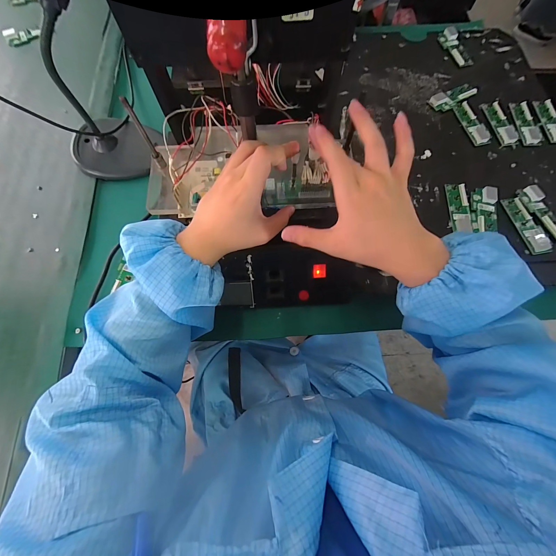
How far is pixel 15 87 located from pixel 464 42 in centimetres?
95.5

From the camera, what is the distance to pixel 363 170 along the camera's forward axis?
235 millimetres

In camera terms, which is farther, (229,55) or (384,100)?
(384,100)

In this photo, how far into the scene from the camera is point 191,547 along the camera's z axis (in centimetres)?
15.9

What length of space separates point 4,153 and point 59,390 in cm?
51.0

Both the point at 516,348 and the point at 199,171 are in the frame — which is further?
the point at 199,171

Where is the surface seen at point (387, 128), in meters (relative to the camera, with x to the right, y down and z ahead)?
(0.204, -0.279, 0.478)

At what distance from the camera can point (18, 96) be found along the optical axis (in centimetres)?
52.4

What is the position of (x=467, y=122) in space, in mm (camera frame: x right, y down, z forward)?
(353, -290, 479)

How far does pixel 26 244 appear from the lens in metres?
0.420

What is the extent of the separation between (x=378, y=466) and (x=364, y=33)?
2.573 feet

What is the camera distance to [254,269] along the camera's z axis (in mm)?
342

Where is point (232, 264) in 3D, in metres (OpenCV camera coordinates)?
(-0.059, -0.017, 0.337)

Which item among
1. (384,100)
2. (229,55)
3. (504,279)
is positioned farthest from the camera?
(384,100)

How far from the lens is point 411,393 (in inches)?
39.55

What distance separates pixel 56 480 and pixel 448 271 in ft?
1.179

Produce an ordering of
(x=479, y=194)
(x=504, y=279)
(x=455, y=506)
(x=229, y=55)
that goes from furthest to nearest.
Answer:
(x=479, y=194) > (x=504, y=279) > (x=455, y=506) > (x=229, y=55)

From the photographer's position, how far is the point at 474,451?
0.767 ft

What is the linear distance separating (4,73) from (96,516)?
33.26 inches

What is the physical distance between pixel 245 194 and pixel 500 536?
29.5cm

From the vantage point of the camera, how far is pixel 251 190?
244 millimetres

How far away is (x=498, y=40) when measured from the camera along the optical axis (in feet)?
1.826

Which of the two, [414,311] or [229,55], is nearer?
[229,55]
